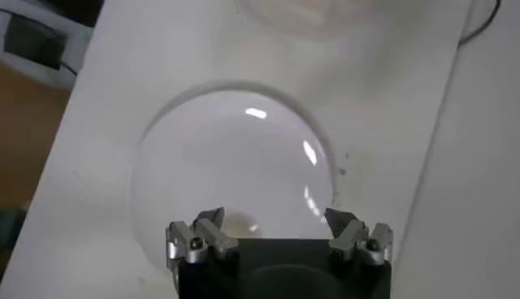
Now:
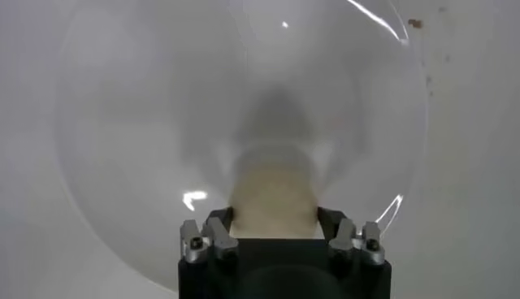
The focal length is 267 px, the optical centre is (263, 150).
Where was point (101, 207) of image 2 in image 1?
[136, 214]
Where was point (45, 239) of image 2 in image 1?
[97, 221]
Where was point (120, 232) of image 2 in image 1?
[141, 232]
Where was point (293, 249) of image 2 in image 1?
on the gripper
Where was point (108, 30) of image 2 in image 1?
[179, 125]
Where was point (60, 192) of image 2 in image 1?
[116, 198]
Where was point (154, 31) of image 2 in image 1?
[202, 132]
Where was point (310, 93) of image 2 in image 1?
[272, 190]
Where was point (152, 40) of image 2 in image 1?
[199, 135]
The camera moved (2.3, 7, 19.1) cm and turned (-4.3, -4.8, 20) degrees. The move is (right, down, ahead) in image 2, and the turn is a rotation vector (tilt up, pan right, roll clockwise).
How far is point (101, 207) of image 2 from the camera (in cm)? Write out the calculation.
Match in image 1: (136, 214)
Lens distortion: small
With the camera's turn undone = (136, 214) rotated by (4.3, 4.8, -20) degrees = (188, 225)
Shift in x = 188 − 101 = 87 px
Pixels from centre = 188 − 263 = -75 px
Depth = (focal length × move right − pixels from centre × move ahead) / shift = (267 × 2.3 − (-75) × 19.1) / 87 = (614.1 − (-1432.5)) / 87 = 2046.6 / 87 = 23.5 cm
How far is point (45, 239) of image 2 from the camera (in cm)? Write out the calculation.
Match in image 1: (97, 221)
Lens distortion: small
With the camera's turn undone = (97, 221) rotated by (4.3, 4.8, -20) degrees = (158, 243)
Shift in x = 158 − 45 = 113 px
Pixels from centre = 158 − 263 = -105 px
Depth = (focal length × move right − pixels from centre × move ahead) / shift = (267 × 2.3 − (-105) × 19.1) / 113 = (614.1 − (-2005.5)) / 113 = 2619.6 / 113 = 23.2 cm
